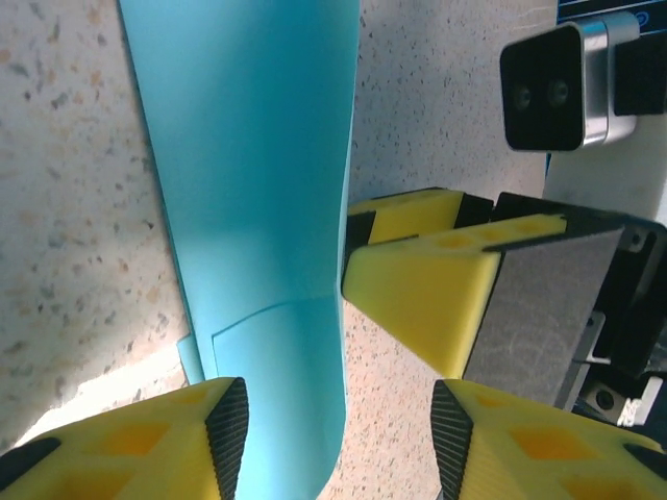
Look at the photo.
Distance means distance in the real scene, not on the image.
How far are the spot at pixel (136, 233) and the spot at pixel (502, 280) from each other? No need to be exact.
9 cm.
How far are the spot at pixel (551, 122) and the spot at pixel (547, 310) from each other? No need to be exact.
8 cm.
How far are the spot at pixel (507, 151) and the spot at pixel (594, 108) from each other? No need to be exact.
28 cm.
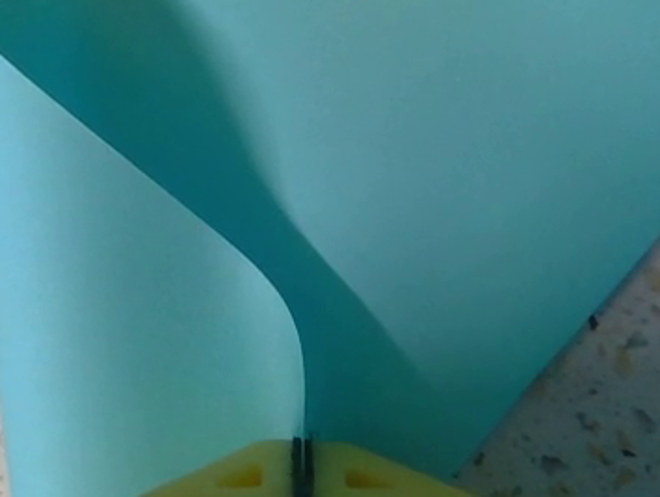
How far are the spot at pixel (296, 220) and the spot at pixel (149, 181) from each other? No need to be exact.
2 cm.
How far are the spot at pixel (519, 211) and the spot at pixel (99, 484) from each other? No need to be exact.
7 cm.
How far are the spot at pixel (12, 207) and the spot at pixel (501, 201) from each other? No need to be exact.
7 cm.
